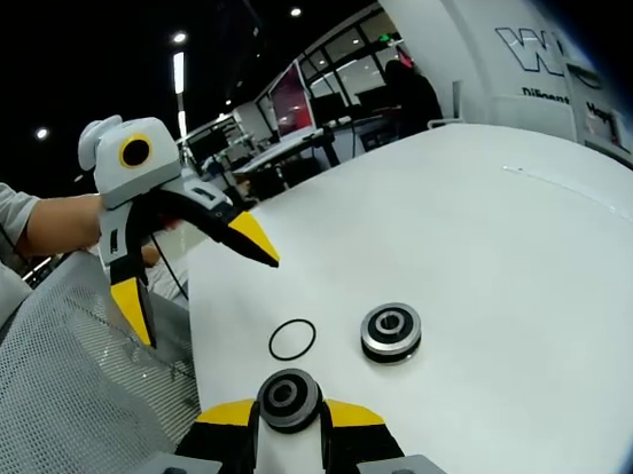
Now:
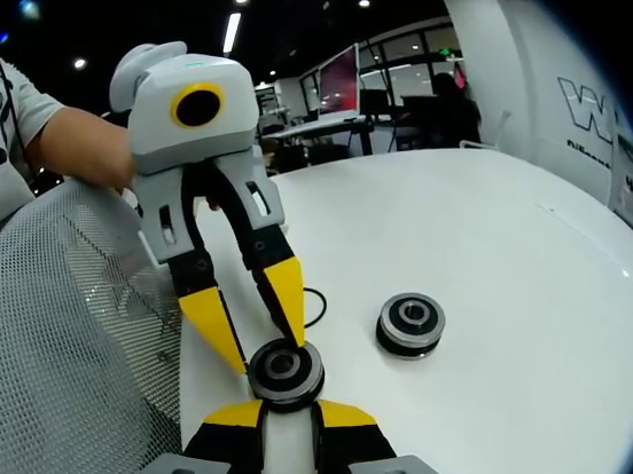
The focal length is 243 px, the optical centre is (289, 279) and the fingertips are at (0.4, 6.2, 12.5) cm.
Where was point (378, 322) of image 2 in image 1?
[361, 338]
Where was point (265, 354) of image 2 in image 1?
[268, 387]
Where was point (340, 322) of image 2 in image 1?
[329, 343]
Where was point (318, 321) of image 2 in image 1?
[310, 348]
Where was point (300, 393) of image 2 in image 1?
[301, 415]
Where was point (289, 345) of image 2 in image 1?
[286, 375]
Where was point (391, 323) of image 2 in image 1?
[371, 337]
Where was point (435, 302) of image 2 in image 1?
[408, 307]
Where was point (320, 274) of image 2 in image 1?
[306, 302]
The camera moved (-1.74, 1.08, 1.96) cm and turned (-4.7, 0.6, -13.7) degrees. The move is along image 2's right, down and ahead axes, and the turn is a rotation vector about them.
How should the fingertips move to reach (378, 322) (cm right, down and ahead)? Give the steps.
Match in image 1: (361, 338)
Lens distortion: too large to triangulate
Estimated depth ≈ 14.3 cm
Right of the camera ≈ 5.6 cm
Down from the camera ≈ 2.6 cm
Offset = (right, down, depth) − fingertips = (5.6, 2.6, 14.3) − (0.4, 6.2, 12.5) = (5.2, -3.6, 1.8) cm
Is that point where the fingertips would close? no
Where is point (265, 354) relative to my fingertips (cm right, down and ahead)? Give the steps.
Match in image 1: (268, 387)
Lens distortion: too large to triangulate
Estimated depth ≈ 13.3 cm
Right of the camera = (x − centre x) × depth ÷ focal length = (265 − 289) × 13.3 ÷ 243 = -1.3 cm
Down from the camera = (y − centre y) × depth ÷ focal length = (354 − 279) × 13.3 ÷ 243 = 4.1 cm
Offset = (right, down, depth) − fingertips = (-1.3, 4.1, 13.3) − (0.4, 6.2, 12.5) = (-1.7, -2.1, 0.8) cm
Is that point where the fingertips would close? no
